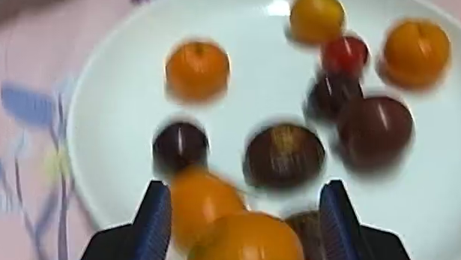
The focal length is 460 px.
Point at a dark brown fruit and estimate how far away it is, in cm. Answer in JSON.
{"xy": [374, 124], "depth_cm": 22.2}
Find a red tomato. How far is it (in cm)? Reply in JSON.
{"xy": [345, 53], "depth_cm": 27.3}
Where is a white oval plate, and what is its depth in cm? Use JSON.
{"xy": [453, 195], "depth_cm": 22.0}
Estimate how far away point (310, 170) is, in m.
0.223
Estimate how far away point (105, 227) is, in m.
0.185
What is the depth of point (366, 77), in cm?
29.4
